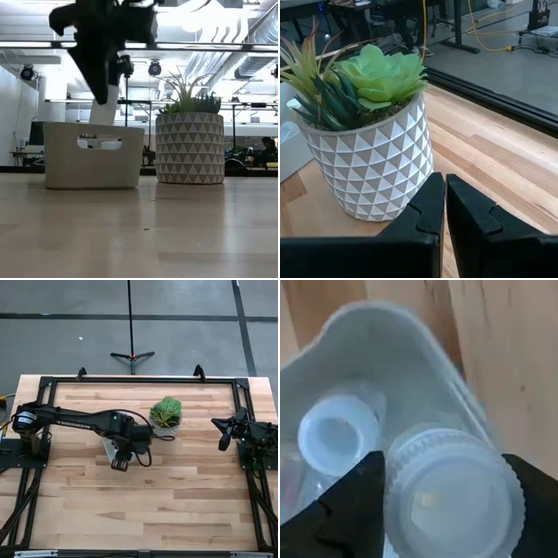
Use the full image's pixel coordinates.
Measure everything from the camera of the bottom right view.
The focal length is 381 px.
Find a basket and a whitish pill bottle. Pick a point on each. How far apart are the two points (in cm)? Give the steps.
Basket: at (387, 334), depth ≈ 21.5 cm
Whitish pill bottle: at (449, 502), depth ≈ 8.6 cm
Offset across the image ≈ 6.7 cm
Depth offset = 21.5 - 8.6 = 12.9 cm
Distance = √(offset across the image² + depth offset²) = √(6.7² + 12.9²) = 14.5 cm
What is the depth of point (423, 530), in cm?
8.5
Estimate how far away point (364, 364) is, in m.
0.219
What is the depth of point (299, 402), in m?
0.222
